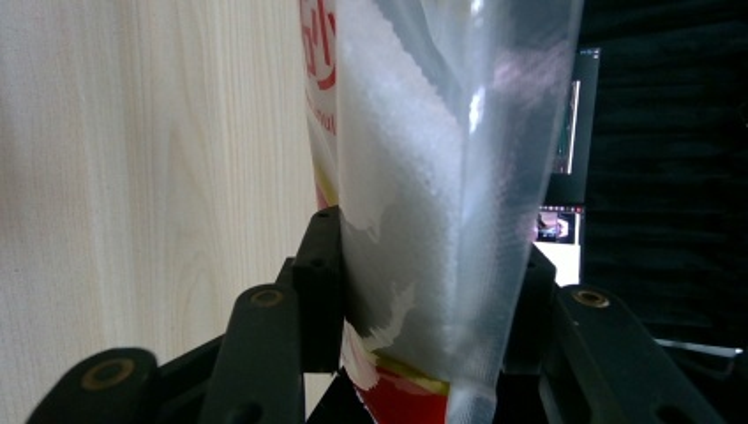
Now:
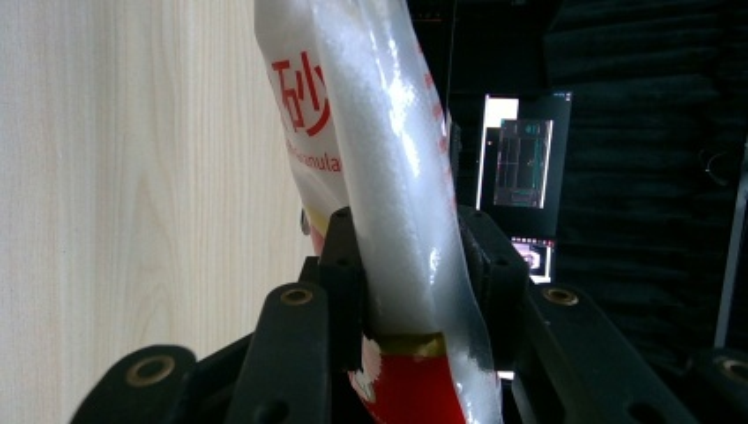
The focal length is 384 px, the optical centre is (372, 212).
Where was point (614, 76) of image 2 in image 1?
[645, 30]
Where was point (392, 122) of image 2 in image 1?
moved
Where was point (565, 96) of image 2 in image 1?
[593, 54]
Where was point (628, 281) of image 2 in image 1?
[661, 247]
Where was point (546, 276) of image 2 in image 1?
[575, 244]
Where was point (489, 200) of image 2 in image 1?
hidden
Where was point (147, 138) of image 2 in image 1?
[176, 85]
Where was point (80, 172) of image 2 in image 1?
[107, 119]
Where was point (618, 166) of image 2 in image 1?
[649, 127]
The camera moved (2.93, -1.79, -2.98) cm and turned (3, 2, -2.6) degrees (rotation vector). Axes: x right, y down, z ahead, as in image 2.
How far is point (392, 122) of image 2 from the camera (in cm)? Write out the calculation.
In image 1: it moved, so can't triangulate
Depth: about 7.1 cm
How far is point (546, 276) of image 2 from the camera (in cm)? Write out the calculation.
In image 1: (575, 244)
Lens distortion: small
Corrected for the turn = (575, 244) rotated by (-3, -2, 2.6) degrees = (557, 272)
Shift in x = 557 - 546 = 11 px
Pixels from centre = 557 - 372 = 185 px
Depth = (focal length * move right - pixels from centre * move ahead) / shift = (384 * 2.93 - 185 * (-2.98)) / 11 = (1125.12 - (-551.3)) / 11 = 1676.42 / 11 = 152.4 cm
